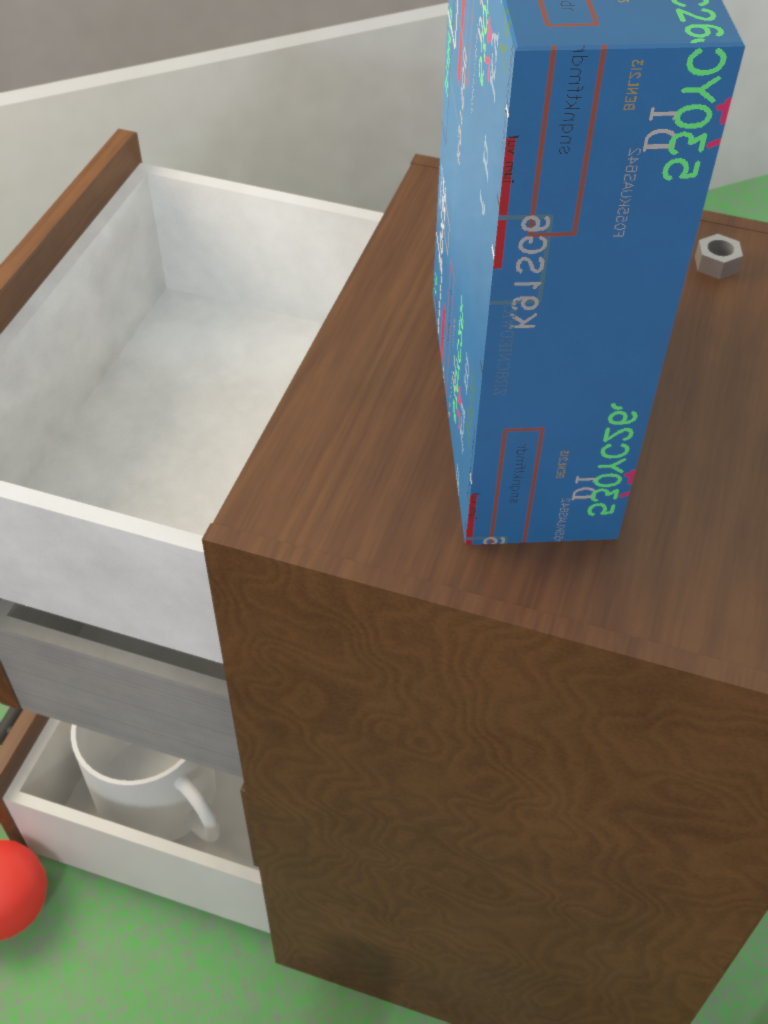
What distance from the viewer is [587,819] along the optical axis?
20.51 inches

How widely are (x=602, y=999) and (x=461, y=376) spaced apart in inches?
16.23

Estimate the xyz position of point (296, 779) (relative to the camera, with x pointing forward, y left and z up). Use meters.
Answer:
(0.586, 0.044, -0.134)

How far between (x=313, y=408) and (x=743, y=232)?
24.5 cm

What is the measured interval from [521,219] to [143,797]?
57.6cm

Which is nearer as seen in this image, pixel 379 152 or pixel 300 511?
pixel 300 511

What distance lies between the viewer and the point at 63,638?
0.599 meters

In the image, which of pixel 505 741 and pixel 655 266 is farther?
pixel 505 741

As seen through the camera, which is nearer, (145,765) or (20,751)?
(20,751)

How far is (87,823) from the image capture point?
30.71 inches

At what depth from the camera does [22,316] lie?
0.584 m

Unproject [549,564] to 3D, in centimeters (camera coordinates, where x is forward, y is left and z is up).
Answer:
(44.9, -6.3, -2.0)

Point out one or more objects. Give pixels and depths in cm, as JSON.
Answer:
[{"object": "box", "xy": [567, 243], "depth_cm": 34.6}]

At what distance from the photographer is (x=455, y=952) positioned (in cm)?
69.1

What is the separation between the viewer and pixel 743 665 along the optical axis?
0.421 metres

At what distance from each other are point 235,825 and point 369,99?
0.688 meters

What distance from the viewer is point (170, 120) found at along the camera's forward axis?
3.480 feet

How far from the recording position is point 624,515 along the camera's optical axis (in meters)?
0.465
